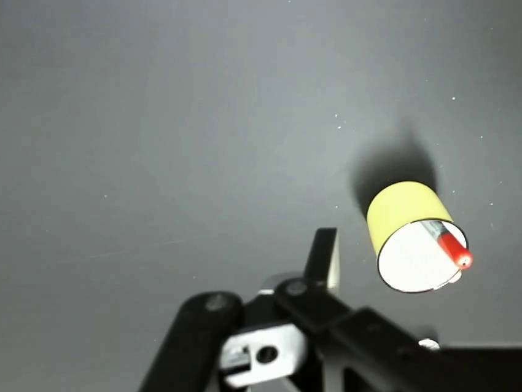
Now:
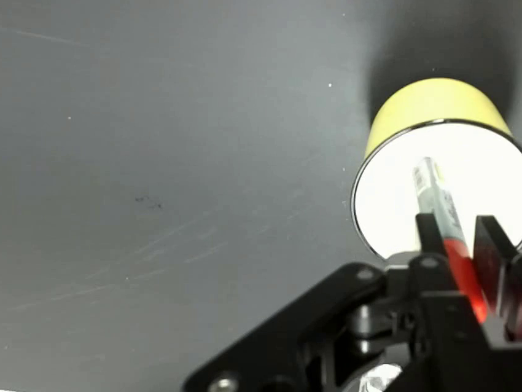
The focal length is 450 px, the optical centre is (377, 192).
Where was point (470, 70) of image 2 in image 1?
[408, 173]
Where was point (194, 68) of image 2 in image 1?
[260, 227]
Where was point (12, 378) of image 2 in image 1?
out of view
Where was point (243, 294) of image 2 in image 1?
hidden
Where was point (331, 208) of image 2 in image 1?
[357, 266]
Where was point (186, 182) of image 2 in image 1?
[269, 285]
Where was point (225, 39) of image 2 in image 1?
[273, 207]
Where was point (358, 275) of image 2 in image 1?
on the gripper
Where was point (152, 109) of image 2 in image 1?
[241, 255]
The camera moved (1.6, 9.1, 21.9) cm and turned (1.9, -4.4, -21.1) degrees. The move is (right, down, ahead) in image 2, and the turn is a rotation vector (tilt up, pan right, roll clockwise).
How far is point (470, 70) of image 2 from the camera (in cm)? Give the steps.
In image 1: (408, 173)
Lens distortion: small
With the camera's turn undone = (408, 173) rotated by (-1.9, 4.4, 21.1) degrees = (444, 206)
Parallax in y = 206 - 70 = 136 px
Pixels from centre = 206 - 192 = 14 px
Depth = (focal length × move down - pixels from centre × move ahead) / parallax = (450 × 9.1 - 14 × 21.9) / 136 = (4095 - 306.6) / 136 = 3788.4 / 136 = 27.9 cm
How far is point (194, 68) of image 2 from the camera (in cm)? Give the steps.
In image 1: (260, 227)
Lens distortion: small
With the camera's turn undone = (260, 227) rotated by (-1.9, 4.4, 21.1) degrees = (288, 203)
Parallax in y = 203 - 68 = 135 px
Pixels from centre = 203 - 192 = 11 px
Depth = (focal length × move down - pixels from centre × move ahead) / parallax = (450 × 9.1 - 11 × 21.9) / 135 = (4095 - 240.9) / 135 = 3854.1 / 135 = 28.5 cm
